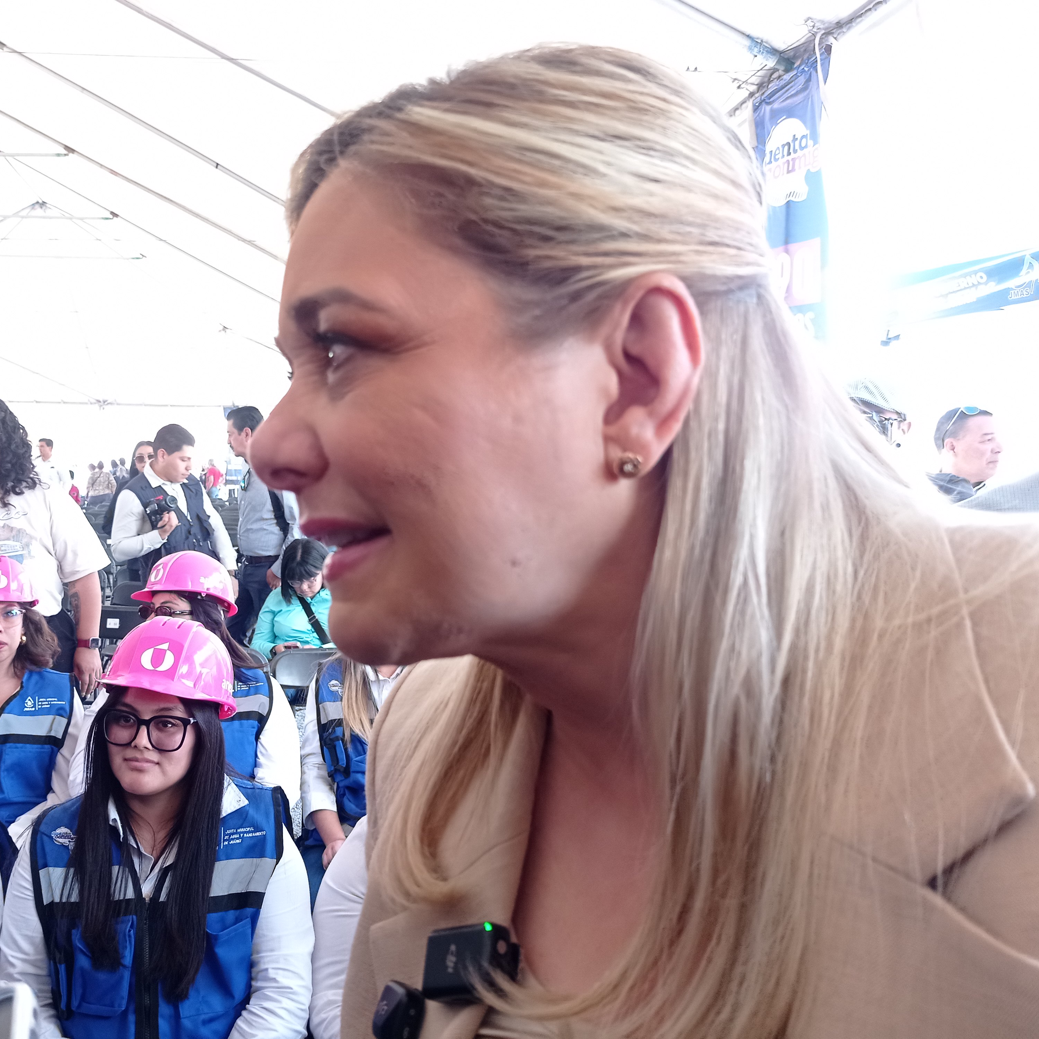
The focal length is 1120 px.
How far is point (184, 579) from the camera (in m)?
2.679
